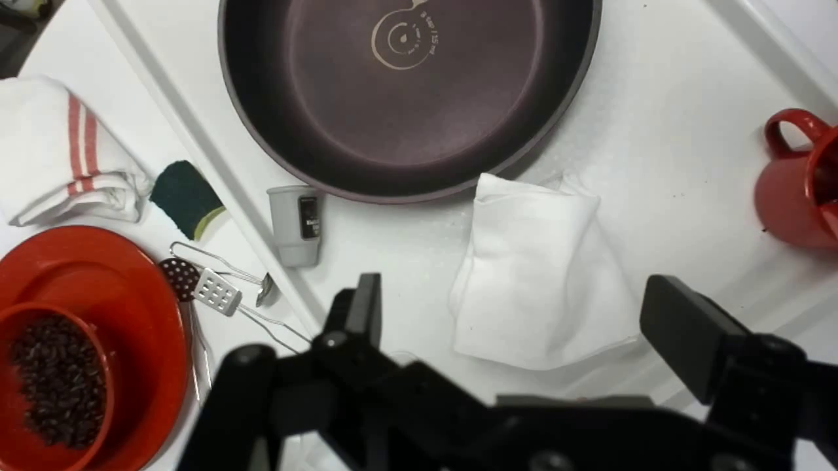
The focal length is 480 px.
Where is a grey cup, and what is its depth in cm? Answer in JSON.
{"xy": [294, 225], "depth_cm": 42.5}
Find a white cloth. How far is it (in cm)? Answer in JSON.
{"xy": [533, 280], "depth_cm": 36.0}
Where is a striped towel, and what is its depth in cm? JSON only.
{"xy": [59, 157], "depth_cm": 47.9}
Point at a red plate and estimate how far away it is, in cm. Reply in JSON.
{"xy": [130, 294], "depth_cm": 49.2}
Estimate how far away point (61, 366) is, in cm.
48.2
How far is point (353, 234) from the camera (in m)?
0.453
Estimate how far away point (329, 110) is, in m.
0.460
